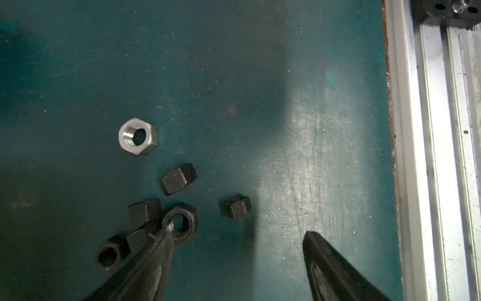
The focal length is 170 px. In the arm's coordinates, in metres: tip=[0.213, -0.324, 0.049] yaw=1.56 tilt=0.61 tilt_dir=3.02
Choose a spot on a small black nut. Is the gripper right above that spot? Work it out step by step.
Small black nut: at (144, 211)
Where the gripper would land: (234, 221)
Offset right in the image ≈ -0.060 m
Offset up in the image ≈ 0.012 m
Image right, in the arm's axes = (cos(yaw), sin(yaw)) = (cos(1.56), sin(1.56)) = (0.011, 1.000)
Image up, in the arm's axes = (-sin(yaw), cos(yaw)) = (-1.000, 0.011)
Move = offset right × image right + offset up × image up = -0.060 × (0.011, 1.000) + 0.012 × (-1.000, 0.011) = (-0.013, -0.060) m
New position = tip + move = (0.213, -0.324) + (-0.013, -0.060) = (0.200, -0.384) m
Length of the move = √((-0.013)² + (-0.060)²) = 0.061 m
Lined up (within 0.02 m)? 0.061 ≥ 0.02, so no
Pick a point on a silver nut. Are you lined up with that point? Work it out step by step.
Silver nut: at (134, 124)
Where the gripper would land: (234, 221)
Offset right in the image ≈ -0.075 m
Offset up in the image ≈ 0.069 m
Image right, in the arm's axes = (cos(yaw), sin(yaw)) = (cos(1.56), sin(1.56)) = (0.011, 1.000)
Image up, in the arm's axes = (-sin(yaw), cos(yaw)) = (-1.000, 0.011)
Move = offset right × image right + offset up × image up = -0.075 × (0.011, 1.000) + 0.069 × (-1.000, 0.011) = (-0.070, -0.074) m
New position = tip + move = (0.213, -0.324) + (-0.070, -0.074) = (0.143, -0.398) m
Length of the move = √((-0.070)² + (-0.074)²) = 0.102 m
Lined up (within 0.02 m)? 0.102 ≥ 0.02, so no
